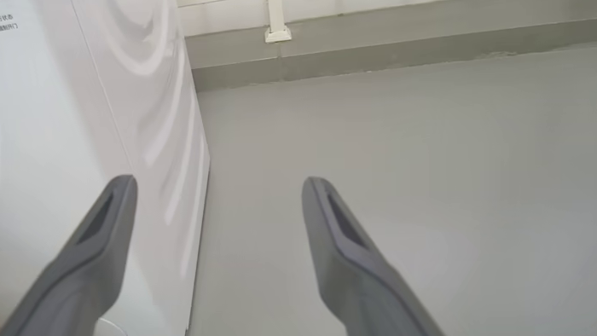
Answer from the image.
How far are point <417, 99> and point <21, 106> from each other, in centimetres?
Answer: 89.5cm
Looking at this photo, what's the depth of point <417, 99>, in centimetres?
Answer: 103.5cm
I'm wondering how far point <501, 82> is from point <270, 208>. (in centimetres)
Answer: 64.6cm
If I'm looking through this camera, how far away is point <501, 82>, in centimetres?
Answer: 106.6cm
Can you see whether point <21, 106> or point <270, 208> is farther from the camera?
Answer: point <270, 208>
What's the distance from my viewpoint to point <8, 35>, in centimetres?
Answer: 25.2cm
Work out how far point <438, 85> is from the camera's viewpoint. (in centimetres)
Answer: 107.9cm
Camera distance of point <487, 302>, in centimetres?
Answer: 61.8cm
